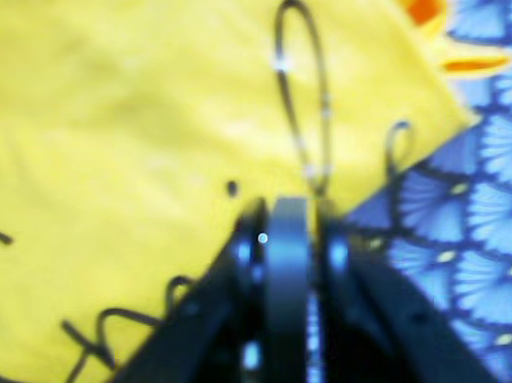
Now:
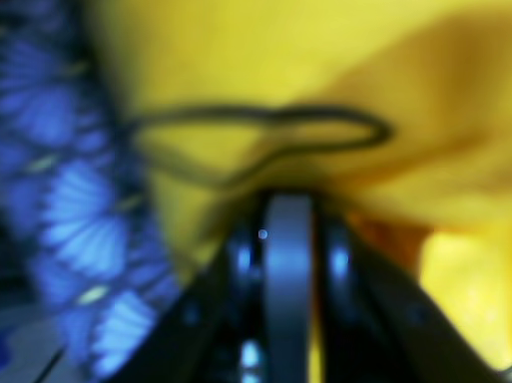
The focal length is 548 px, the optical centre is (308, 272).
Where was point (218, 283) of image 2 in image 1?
on the gripper
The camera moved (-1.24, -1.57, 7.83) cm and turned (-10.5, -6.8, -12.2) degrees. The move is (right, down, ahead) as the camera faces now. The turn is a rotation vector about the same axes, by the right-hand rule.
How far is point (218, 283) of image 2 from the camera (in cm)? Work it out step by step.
Match in image 1: it moves with the camera, so can't triangulate
Depth ≈ 9.0 cm
